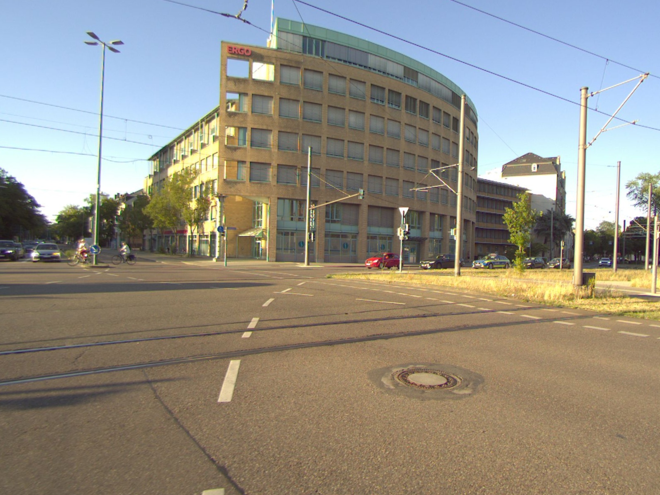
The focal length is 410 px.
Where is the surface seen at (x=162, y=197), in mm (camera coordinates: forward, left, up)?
(58566, 23250, 6755)

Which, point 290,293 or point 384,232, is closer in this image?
point 290,293

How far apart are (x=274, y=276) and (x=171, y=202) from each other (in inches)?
1809

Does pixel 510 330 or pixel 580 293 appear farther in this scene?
pixel 580 293

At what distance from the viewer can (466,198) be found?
215ft

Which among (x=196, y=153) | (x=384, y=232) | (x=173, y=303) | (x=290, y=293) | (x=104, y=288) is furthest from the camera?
(x=196, y=153)

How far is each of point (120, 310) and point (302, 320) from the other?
12.2ft

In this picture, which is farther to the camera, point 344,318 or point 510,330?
point 344,318

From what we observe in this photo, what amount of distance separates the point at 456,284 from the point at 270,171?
33.2 metres

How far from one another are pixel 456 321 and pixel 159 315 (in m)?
5.93

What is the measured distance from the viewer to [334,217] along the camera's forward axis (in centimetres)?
4885

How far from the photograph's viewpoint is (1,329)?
6721 millimetres

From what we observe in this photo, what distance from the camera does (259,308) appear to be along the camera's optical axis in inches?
359

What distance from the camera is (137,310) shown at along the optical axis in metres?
8.46

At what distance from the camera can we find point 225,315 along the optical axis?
8.41 m

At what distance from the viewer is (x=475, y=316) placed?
889 centimetres

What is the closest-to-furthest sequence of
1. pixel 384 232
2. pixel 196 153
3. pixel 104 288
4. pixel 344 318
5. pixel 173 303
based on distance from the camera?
1. pixel 344 318
2. pixel 173 303
3. pixel 104 288
4. pixel 384 232
5. pixel 196 153

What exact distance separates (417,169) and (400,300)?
45143 mm

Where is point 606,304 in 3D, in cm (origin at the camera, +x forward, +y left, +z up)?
(1121, -790, -157)

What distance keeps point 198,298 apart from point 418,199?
46597 mm

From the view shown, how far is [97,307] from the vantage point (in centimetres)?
902

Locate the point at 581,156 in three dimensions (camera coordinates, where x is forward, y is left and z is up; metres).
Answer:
(14.35, -9.16, 3.19)

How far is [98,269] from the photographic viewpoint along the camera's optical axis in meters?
22.4
